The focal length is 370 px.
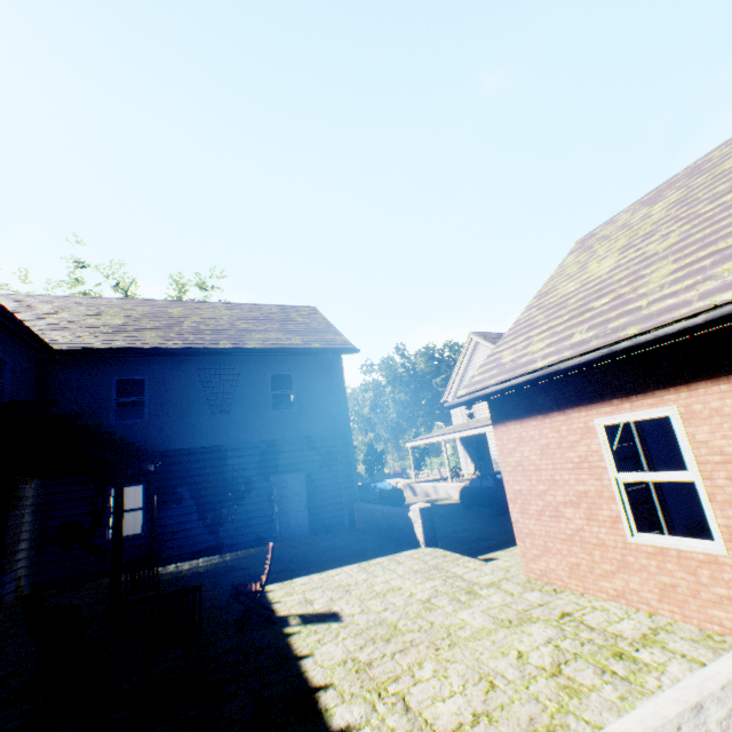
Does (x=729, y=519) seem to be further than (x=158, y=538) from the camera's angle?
No

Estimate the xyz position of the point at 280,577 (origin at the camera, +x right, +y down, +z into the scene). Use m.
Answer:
(-1.94, 4.80, 8.32)

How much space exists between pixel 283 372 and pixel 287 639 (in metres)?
10.1

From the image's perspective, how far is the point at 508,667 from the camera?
3.81 metres

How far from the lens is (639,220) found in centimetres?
786

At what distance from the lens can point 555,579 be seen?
19.0 feet

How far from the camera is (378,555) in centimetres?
909

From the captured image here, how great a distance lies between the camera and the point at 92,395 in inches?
464

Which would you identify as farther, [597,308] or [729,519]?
[597,308]

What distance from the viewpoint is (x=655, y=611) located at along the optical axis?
448 cm

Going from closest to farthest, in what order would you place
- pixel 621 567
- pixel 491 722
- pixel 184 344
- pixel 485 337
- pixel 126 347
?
pixel 491 722, pixel 621 567, pixel 126 347, pixel 184 344, pixel 485 337

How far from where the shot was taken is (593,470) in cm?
518

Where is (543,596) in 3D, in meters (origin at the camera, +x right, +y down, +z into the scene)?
(2.64, 3.42, 5.43)

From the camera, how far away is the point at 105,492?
11.2 meters

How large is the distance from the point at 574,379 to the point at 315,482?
34.3ft

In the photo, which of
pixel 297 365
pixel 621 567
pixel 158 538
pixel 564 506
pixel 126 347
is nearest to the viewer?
pixel 621 567

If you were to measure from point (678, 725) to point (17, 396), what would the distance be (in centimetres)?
1379

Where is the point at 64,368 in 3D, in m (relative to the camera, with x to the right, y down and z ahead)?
(-9.66, 0.09, 11.73)

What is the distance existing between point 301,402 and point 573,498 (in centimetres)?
1047

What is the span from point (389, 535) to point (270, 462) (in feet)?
16.3

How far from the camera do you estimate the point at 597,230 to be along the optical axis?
10.0 m

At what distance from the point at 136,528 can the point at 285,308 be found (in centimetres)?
1407

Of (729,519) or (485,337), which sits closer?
(729,519)
